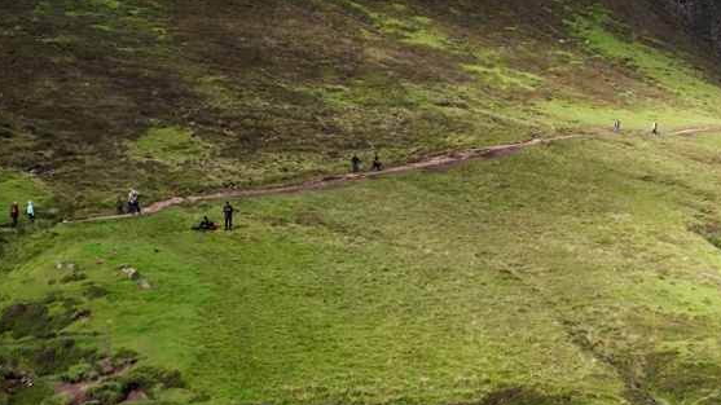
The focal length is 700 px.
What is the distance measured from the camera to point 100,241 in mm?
47138

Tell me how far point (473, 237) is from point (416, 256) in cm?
594

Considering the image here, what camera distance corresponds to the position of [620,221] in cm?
5484

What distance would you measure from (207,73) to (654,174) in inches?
1925

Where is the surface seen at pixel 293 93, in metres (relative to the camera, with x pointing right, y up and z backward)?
(-6.67, 12.14, -80.26)

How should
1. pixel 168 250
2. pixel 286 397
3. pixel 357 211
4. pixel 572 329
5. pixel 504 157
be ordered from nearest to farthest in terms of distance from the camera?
pixel 286 397 → pixel 572 329 → pixel 168 250 → pixel 357 211 → pixel 504 157

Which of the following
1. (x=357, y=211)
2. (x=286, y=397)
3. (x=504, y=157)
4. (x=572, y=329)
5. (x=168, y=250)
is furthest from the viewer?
(x=504, y=157)

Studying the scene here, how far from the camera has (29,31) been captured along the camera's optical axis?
264 ft

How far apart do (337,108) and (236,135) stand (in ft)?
44.4

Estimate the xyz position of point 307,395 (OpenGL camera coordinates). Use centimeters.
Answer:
(-196, -853, -3339)

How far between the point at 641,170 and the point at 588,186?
833 cm

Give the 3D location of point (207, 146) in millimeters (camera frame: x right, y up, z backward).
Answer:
(-12487, 5070, -65792)

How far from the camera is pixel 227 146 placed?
66.3 m

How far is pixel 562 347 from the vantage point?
37.1 meters

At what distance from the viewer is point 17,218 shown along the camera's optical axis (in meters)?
50.9

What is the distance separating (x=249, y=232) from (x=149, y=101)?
1099 inches

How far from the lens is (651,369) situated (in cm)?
3620

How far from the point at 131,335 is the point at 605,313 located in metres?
25.4

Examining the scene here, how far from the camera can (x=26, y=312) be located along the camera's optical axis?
40.3m

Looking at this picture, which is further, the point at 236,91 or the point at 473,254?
the point at 236,91

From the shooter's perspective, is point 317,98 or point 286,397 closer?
point 286,397

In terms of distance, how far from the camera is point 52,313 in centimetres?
3978
